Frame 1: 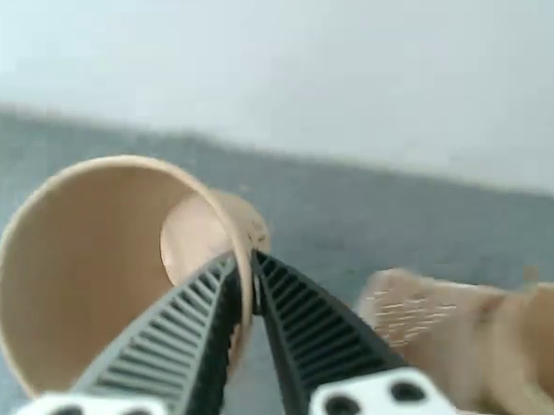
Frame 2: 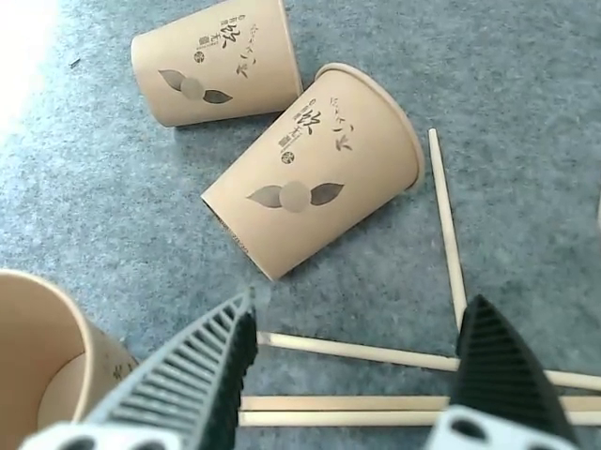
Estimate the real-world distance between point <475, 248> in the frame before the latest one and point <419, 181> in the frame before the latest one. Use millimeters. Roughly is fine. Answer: 96
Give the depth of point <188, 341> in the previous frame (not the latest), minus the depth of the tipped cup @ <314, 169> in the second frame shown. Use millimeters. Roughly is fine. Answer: -80
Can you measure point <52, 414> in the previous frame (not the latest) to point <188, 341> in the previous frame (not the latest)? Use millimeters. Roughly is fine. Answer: 29
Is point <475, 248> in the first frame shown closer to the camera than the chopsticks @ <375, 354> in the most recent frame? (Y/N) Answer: N.
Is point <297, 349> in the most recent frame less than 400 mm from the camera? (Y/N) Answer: Y.
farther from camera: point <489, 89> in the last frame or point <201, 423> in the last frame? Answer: point <489, 89> in the last frame
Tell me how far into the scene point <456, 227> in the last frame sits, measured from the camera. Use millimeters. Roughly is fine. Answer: 219
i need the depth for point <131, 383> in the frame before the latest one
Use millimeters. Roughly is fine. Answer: 83
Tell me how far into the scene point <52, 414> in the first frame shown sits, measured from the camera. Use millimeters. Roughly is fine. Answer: 73
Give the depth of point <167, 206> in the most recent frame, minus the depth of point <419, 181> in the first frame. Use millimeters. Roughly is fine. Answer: -273
